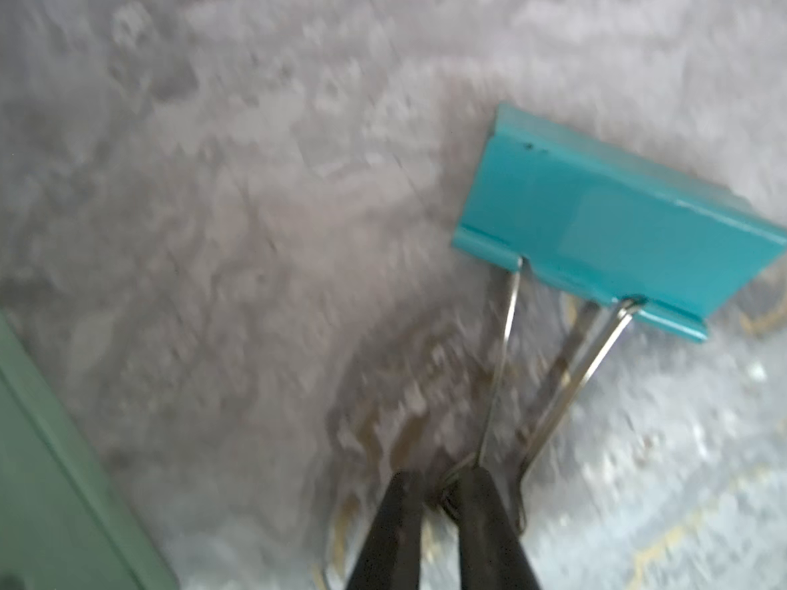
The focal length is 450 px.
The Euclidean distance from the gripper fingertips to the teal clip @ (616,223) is 62 millimeters.
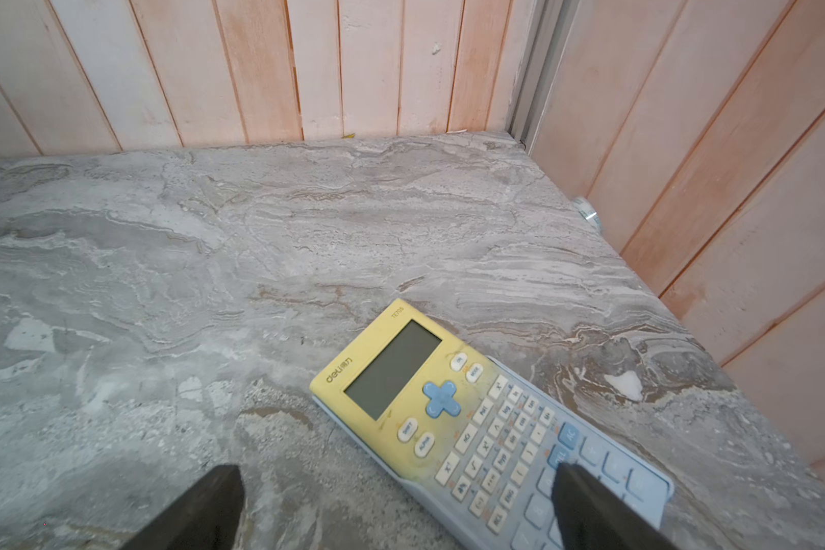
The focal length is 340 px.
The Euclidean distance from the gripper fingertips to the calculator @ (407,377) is 94 millimeters.
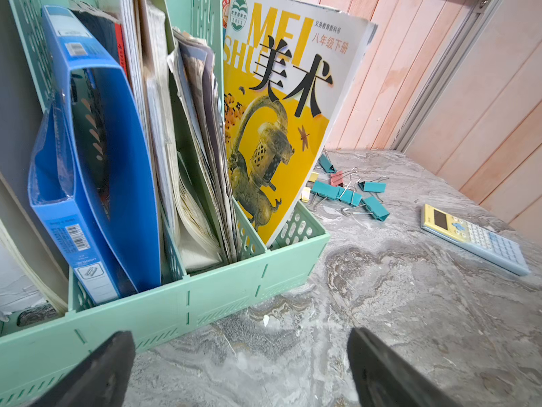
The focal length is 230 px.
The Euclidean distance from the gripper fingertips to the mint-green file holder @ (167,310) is 121 millimeters.
